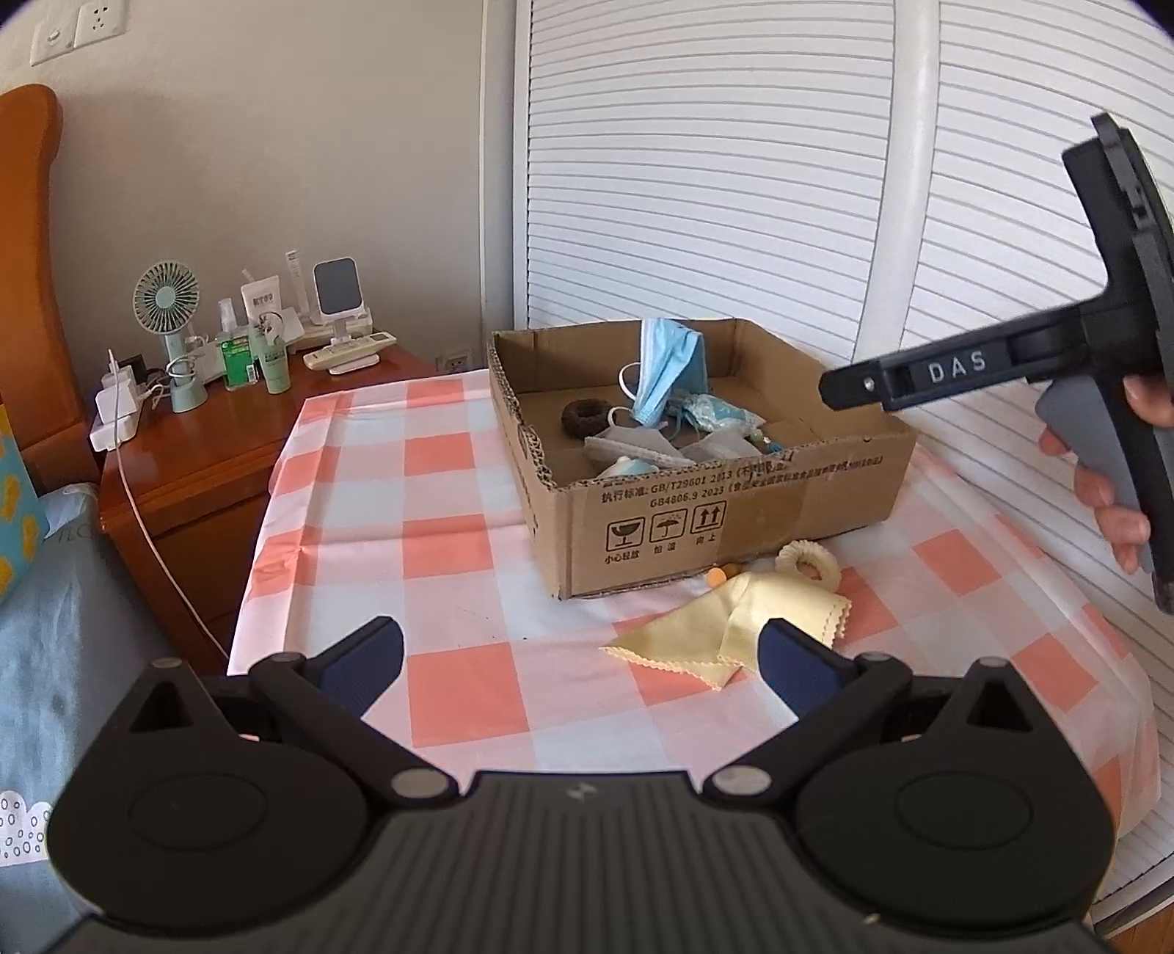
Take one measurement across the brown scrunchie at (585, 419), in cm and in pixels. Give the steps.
Real size: about 3.5 cm
Edge pixels: (560, 419), (607, 419)
Apparent size = 607 - 560 = 47 px
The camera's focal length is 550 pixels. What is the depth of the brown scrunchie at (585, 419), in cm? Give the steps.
Depth = focal length * real size / apparent size = 550 * 3.5 / 47 = 41.0 cm
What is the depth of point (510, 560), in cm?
32.9
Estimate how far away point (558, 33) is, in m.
0.711
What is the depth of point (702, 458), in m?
0.362
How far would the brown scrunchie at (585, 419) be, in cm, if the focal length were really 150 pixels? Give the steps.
Depth = focal length * real size / apparent size = 150 * 3.5 / 47 = 11.2 cm
